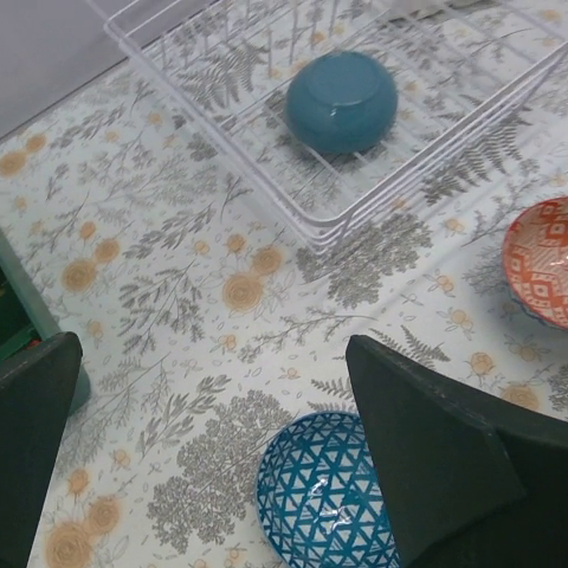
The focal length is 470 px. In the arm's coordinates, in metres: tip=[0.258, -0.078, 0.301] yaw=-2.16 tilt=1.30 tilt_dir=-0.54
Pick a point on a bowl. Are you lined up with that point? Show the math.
Bowl: pixel (553, 247)
Spot straight below the gripper: (273, 440)
Gap right in the image: about 0.252 m
Gap up in the image: about 0.155 m
Image right, in the arm's axes = (cos(yaw), sin(yaw)) = (cos(-2.16), sin(-2.16)) = (-0.556, -0.831)
Image up, in the arm's axes = (-sin(yaw), cos(yaw)) = (0.831, -0.556)
Move = gap right * image right + gap up * image up = 0.252 * (-0.556, -0.831) + 0.155 * (0.831, -0.556) = (-0.011, -0.296) m
New position = tip + move = (0.258, -0.078) + (-0.011, -0.296) = (0.247, -0.374) m
Length of the move = sqrt((-0.011)^2 + (-0.296)^2) = 0.296 m
Lined up (within 0.02 m)? 0.296 >= 0.02, so no
